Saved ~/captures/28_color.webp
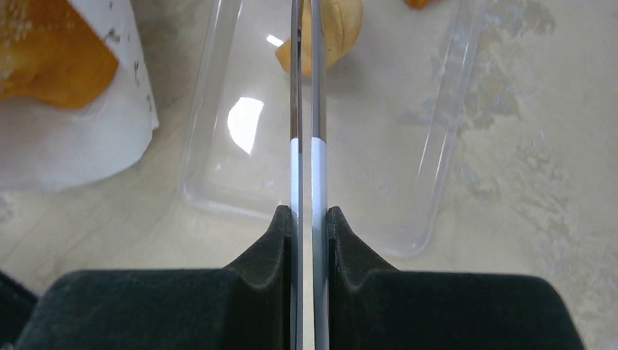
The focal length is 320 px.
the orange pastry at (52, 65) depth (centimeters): 24.3
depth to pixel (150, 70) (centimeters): 31.1
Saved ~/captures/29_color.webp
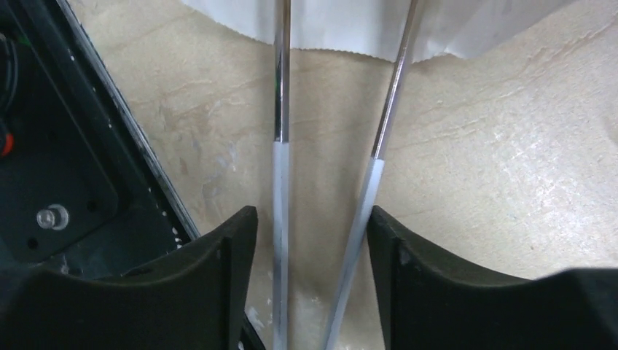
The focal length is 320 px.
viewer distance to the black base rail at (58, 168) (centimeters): 15.9
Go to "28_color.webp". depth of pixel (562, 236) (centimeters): 30.3
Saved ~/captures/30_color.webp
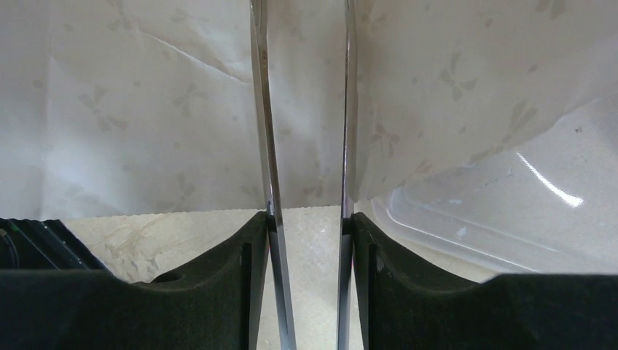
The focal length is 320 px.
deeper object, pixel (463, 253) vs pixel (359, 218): pixel (463, 253)
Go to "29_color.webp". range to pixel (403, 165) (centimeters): 14.8
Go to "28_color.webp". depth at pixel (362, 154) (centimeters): 30.7
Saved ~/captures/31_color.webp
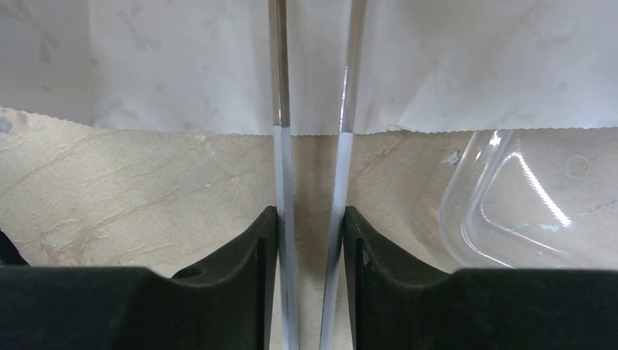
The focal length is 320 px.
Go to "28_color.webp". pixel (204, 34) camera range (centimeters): 30.7
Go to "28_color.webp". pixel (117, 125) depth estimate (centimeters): 31.5
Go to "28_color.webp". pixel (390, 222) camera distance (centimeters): 31.0
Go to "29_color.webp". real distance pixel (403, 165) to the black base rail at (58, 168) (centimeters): 17.3
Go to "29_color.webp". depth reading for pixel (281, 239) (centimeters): 15.6
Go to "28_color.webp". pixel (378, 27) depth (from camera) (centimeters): 30.0
